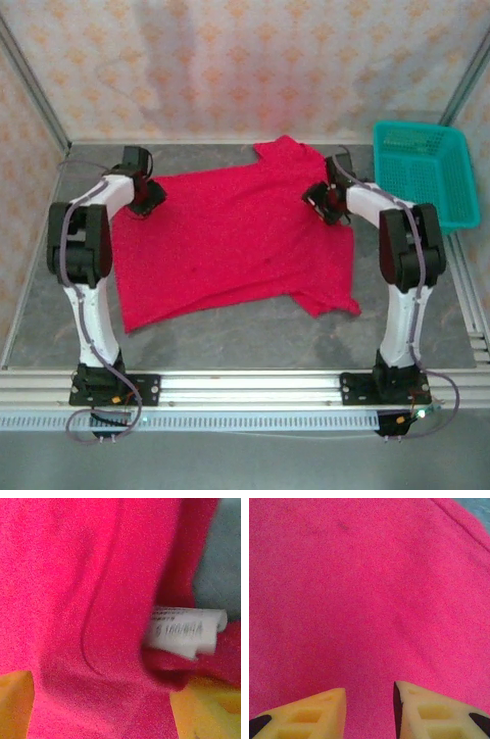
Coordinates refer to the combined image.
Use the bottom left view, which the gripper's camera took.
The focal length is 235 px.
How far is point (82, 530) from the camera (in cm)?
9.6
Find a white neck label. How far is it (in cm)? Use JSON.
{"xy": [185, 630], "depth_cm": 6.9}
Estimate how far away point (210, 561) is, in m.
0.082
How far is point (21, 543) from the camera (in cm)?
11.1
